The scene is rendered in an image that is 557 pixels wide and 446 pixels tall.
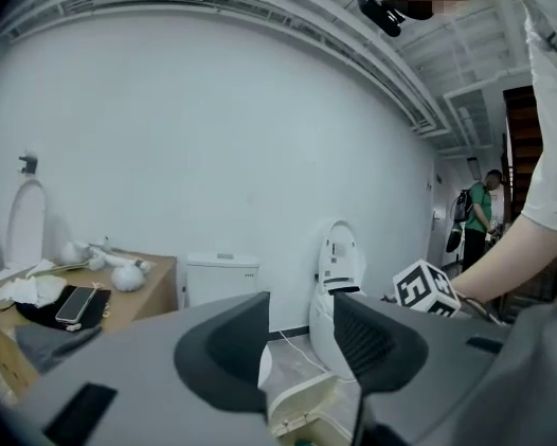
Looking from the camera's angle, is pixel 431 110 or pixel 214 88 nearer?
pixel 214 88

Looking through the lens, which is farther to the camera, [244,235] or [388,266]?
[388,266]

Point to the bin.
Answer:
(302, 413)

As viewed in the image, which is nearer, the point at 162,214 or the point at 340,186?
the point at 162,214

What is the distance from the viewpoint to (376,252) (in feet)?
4.645

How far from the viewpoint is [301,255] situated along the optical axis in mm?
1131

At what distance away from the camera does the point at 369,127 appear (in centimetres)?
129.1

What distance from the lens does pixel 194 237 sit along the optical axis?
89.8 cm

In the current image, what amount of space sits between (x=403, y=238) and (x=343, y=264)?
3.689 feet

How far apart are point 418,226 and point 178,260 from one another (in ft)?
8.776

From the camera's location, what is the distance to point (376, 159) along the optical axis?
4.406 feet

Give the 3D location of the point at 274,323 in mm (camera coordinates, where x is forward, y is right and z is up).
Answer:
(1100, -44, -754)

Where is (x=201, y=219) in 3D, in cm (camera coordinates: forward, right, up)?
(90.4, -44.7, 1.6)

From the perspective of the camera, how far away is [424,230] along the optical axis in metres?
1.807

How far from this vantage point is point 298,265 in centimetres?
113.0

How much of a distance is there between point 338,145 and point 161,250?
4.764ft

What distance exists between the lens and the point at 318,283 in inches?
43.30

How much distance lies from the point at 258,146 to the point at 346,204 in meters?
0.822
